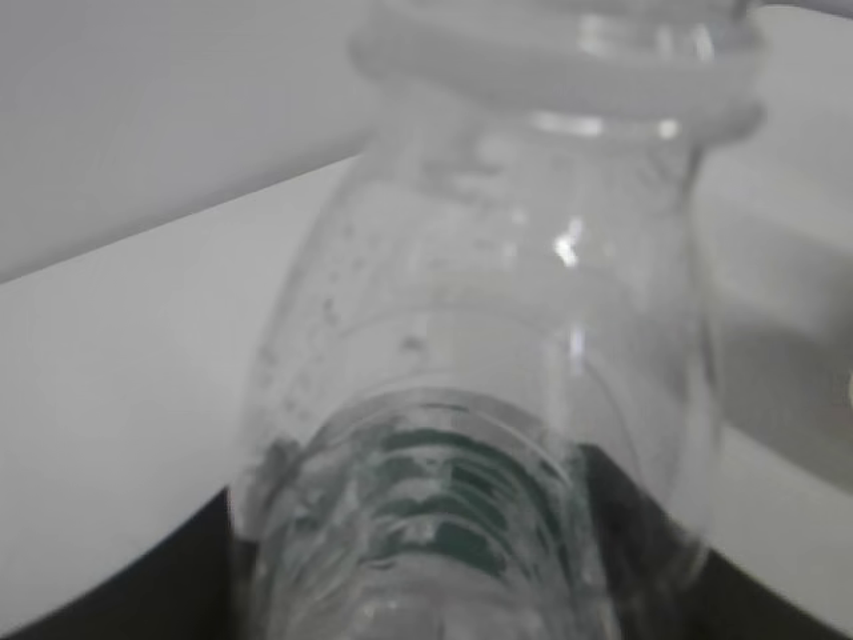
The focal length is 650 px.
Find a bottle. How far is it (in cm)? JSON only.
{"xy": [511, 232], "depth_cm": 36.9}
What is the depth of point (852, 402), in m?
0.262
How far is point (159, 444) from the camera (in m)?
0.253
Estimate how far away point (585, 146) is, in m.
0.455
